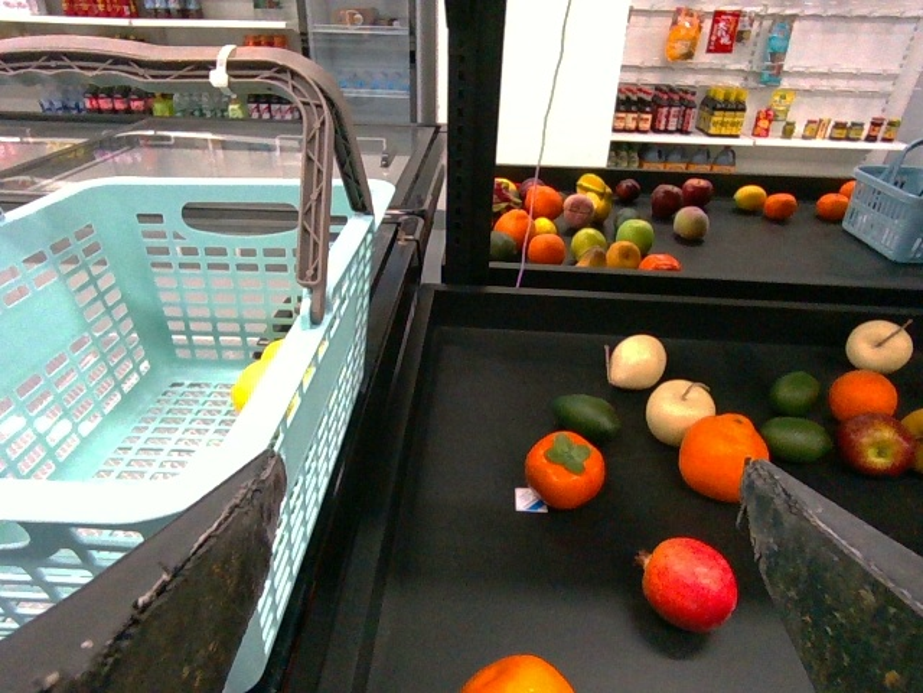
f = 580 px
In camera terms, the target is the pale green basket near x=136, y=314: what left/right, up/down and forward/back move should the pomegranate near x=690, y=583 make to get there? Report lengths in m. Round it. Positive means right and up and forward. -> (-0.49, +0.23, +0.04)
Is the pomegranate on the right-hand or left-hand side of the handle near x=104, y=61 in this picture? -> right
As the camera sees it, how much left or right, up or down, and forward or back does the lemon near x=752, y=195 need to travel to get to the pomegranate near x=690, y=583? Report lengths in m. Round it. Use signs: + is right and up and forward. -> (-0.61, -0.63, -1.09)
With the camera as the reference point, is the handle farther or closer than the pale green basket near x=136, y=314? -> closer
On the screen, to get to the pomegranate, which vertical direction does the handle need to take? -> down
Is the gripper opening of 0.03 m wide enough to fit around the pomegranate? Write 1 for yes and 0 for no. -> 0
